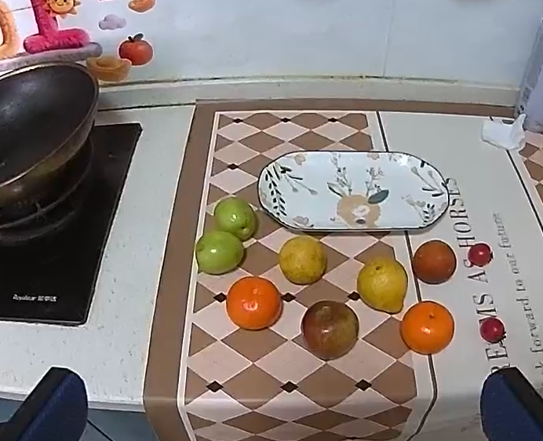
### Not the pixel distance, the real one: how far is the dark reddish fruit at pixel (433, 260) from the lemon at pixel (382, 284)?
About 8 centimetres

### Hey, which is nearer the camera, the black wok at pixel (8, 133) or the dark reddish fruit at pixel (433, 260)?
The dark reddish fruit

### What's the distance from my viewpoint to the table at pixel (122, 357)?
About 54 centimetres

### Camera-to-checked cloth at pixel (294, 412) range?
About 51 centimetres

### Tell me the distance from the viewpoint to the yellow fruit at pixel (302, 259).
About 57 centimetres

